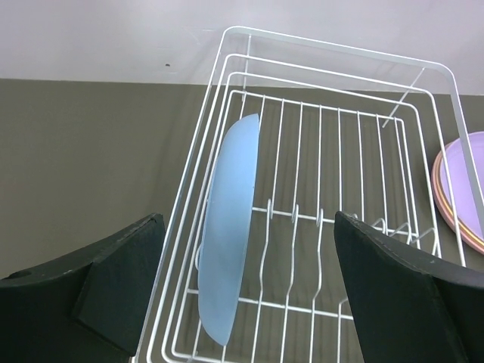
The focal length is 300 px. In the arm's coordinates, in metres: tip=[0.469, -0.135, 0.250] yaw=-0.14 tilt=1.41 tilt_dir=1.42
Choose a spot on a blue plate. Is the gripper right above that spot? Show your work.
Blue plate: at (227, 234)
Going straight down, the gripper lands at: (240, 246)
Error right in the picture ≈ -0.009 m
Error up in the picture ≈ 0.006 m
Picture right, in the arm's axes = (cos(yaw), sin(yaw)) = (cos(-0.14), sin(-0.14)) = (0.990, -0.140)
Picture up, in the arm's axes = (-sin(yaw), cos(yaw)) = (0.140, 0.990)
Move = error right · picture right + error up · picture up = -0.009 · (0.990, -0.140) + 0.006 · (0.140, 0.990) = (-0.008, 0.007) m
Target = tip + move = (0.469, -0.135) + (-0.008, 0.007) = (0.461, -0.128) m
Distance to move = √((-0.008)² + 0.007²) = 0.011 m
Lined up (within 0.02 m)? 0.011 < 0.02, so yes
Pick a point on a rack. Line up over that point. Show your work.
Rack: at (340, 61)
Going straight down, the gripper lands at: (240, 246)
Error right in the picture ≈ 0.158 m
Error up in the picture ≈ 0.334 m
Picture right, in the arm's axes = (cos(yaw), sin(yaw)) = (cos(-0.14), sin(-0.14)) = (0.990, -0.140)
Picture up, in the arm's axes = (-sin(yaw), cos(yaw)) = (0.140, 0.990)
Move = error right · picture right + error up · picture up = 0.158 · (0.990, -0.140) + 0.334 · (0.140, 0.990) = (0.203, 0.309) m
Target = tip + move = (0.469, -0.135) + (0.203, 0.309) = (0.672, 0.174) m
Distance to move = √(0.203² + 0.309²) = 0.370 m
Lined up already (within 0.02 m)? 0.370 ≥ 0.02, so no
